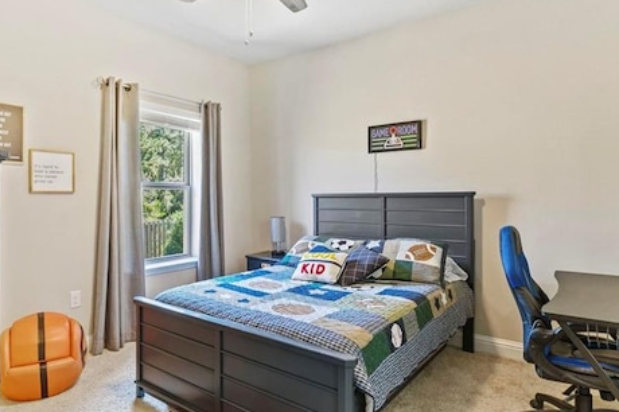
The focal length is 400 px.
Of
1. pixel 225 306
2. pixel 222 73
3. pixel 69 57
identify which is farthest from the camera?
pixel 222 73

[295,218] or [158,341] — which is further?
[295,218]

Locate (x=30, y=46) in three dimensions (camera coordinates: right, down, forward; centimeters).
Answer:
(-203, -116, 266)

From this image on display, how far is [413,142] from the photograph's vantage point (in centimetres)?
360

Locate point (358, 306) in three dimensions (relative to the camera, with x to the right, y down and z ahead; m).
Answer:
(0.27, 0.57, 2.33)

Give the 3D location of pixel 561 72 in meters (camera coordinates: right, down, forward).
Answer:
(1.78, -0.96, 3.05)

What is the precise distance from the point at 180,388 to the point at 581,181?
2978 millimetres

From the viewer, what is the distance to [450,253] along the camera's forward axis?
3.37 metres

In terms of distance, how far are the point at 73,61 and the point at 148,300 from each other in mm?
2007

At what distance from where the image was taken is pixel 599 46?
116 inches

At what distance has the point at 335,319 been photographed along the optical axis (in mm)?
2038

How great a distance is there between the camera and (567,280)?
2.45 metres

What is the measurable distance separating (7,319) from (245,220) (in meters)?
2.52

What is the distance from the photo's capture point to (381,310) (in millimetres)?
2249

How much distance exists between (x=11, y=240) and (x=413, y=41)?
3.58m

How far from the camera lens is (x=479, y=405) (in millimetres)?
2487

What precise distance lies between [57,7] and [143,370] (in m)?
2.72

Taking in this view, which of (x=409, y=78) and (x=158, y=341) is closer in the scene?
(x=158, y=341)

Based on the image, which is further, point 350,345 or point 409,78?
point 409,78

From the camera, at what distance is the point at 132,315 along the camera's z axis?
3.27m

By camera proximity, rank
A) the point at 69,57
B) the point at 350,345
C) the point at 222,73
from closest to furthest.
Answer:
the point at 350,345 → the point at 69,57 → the point at 222,73

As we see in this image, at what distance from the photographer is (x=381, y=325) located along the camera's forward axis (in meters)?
2.05

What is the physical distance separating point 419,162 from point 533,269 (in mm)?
1189
